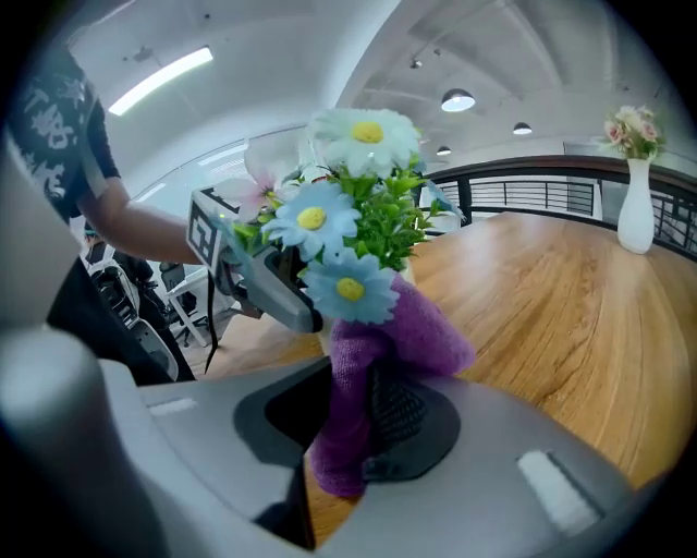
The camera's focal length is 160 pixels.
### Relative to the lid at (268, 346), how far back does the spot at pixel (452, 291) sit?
not in frame

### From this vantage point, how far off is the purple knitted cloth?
9.3 centimetres

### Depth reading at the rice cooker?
can't see any rice cooker

